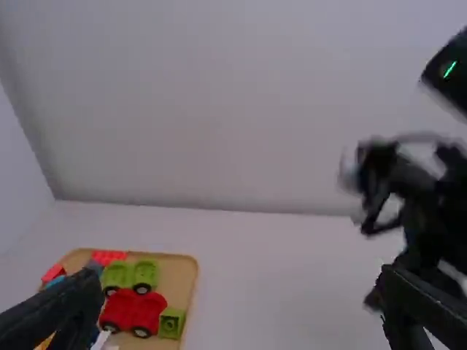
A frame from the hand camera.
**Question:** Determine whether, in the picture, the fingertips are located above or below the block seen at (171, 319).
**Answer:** Above.

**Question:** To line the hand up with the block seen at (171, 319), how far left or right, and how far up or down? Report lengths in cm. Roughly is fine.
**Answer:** Left by 10 centimetres; down by 31 centimetres.

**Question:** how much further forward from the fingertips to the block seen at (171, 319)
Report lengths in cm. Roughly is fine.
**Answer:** 22 centimetres.

